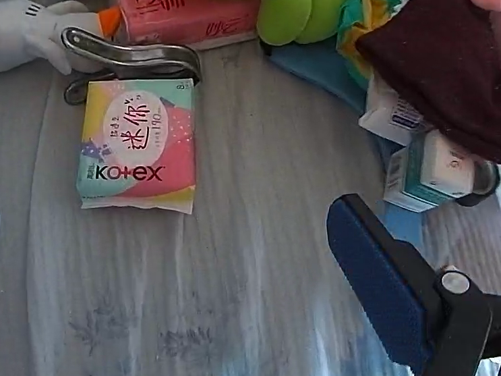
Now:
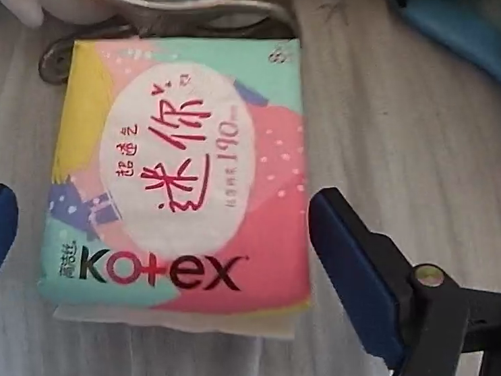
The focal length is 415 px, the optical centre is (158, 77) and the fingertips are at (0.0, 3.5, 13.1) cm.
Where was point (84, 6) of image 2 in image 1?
[91, 64]
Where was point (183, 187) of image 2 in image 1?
[138, 140]
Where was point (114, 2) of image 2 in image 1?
[106, 63]
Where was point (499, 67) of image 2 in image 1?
[332, 86]
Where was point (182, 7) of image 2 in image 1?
[138, 64]
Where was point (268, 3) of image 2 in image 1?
[182, 61]
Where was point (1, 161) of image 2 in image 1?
[48, 143]
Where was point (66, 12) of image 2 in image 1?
[82, 67]
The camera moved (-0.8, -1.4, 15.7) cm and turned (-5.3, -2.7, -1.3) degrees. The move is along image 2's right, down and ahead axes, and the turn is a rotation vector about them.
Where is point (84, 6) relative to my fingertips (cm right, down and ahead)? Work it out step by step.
In image 1: (91, 64)
Lens distortion: small
Corrected for the turn = (91, 64) rotated by (5.3, 2.7, 1.3) degrees = (111, 24)
Disparity in x = 111 - 84 = 27 px
Pixels from centre = 111 - 158 = -47 px
Depth = (focal length * move right - pixels from centre * move ahead) / disparity = (415 * (-0.8) - (-47) * 15.7) / 27 = (-332 - (-737.9)) / 27 = 405.9 / 27 = 15.0 cm
Right of the camera = (x - centre x) * depth / focal length = (84 - 158) * 15.0 / 415 = -2.7 cm
Down from the camera = (y - centre y) * depth / focal length = (6 - 77) * 15.0 / 415 = -2.6 cm
From the fingertips = (right, down, depth) - fingertips = (-2.7, -2.6, 15.0) - (0.0, 3.5, 13.1) = (-2.7, -6.1, 1.9) cm
Would the fingertips close on that exact spot? no
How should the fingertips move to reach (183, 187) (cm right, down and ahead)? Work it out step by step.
In image 1: (138, 140)
Lens distortion: small
Corrected for the turn = (138, 140) rotated by (5.3, 2.7, 1.3) degrees = (157, 101)
Disparity in y = 101 - 187 = -86 px
Pixels from centre = 101 - 77 = 24 px
Depth = (focal length * move down - pixels from centre * move ahead) / disparity = (415 * (-1.4) - 24 * 15.7) / (-86) = (-581 - 376.8) / (-86) = -957.8 / (-86) = 11.1 cm
Right of the camera = (x - centre x) * depth / focal length = (183 - 158) * 11.1 / 415 = 0.7 cm
Down from the camera = (y - centre y) * depth / focal length = (187 - 77) * 11.1 / 415 = 2.9 cm
From the fingertips = (right, down, depth) - fingertips = (0.7, 2.9, 11.1) - (0.0, 3.5, 13.1) = (0.7, -0.6, -2.0) cm
Would the fingertips close on that exact spot? yes
